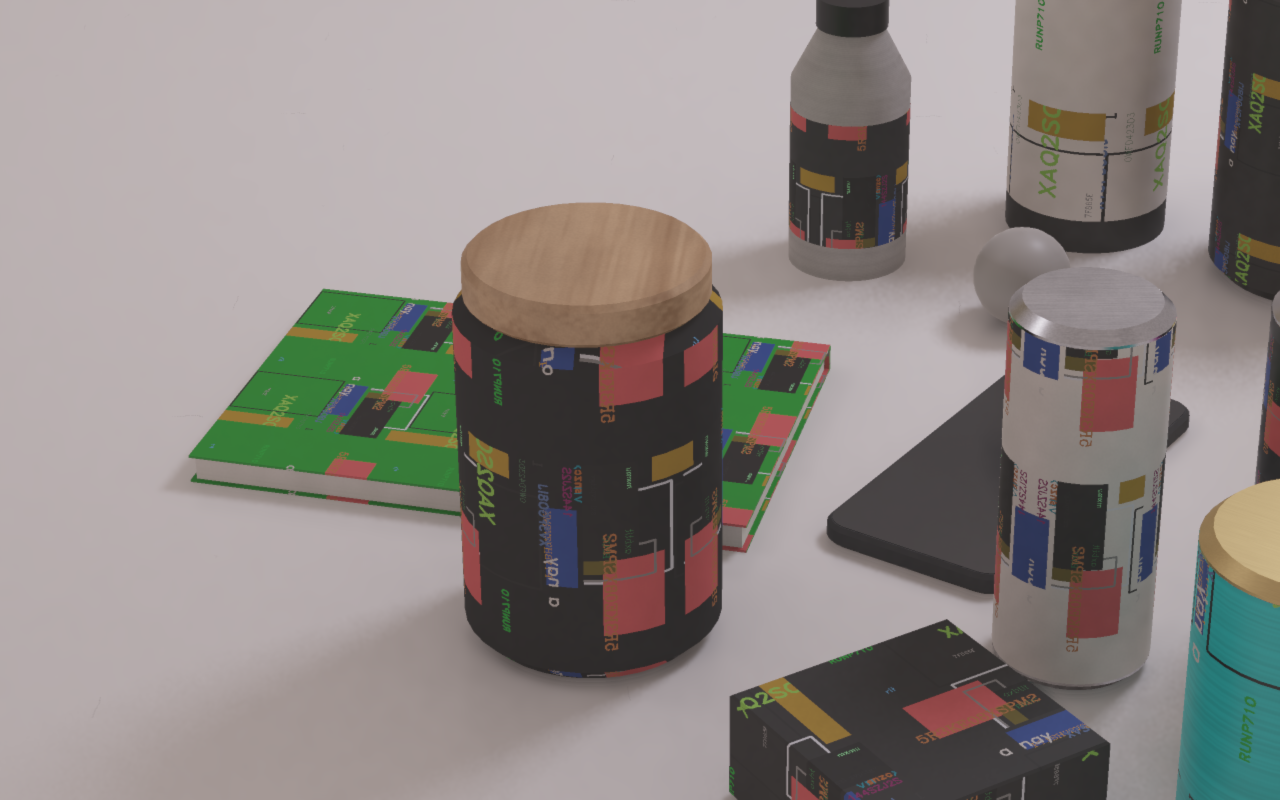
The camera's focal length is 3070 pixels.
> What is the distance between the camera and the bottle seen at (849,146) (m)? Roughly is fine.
1.3
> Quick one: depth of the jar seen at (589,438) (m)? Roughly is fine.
1.0
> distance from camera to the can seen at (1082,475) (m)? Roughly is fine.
1.0
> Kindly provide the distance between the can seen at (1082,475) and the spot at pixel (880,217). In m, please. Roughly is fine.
0.3
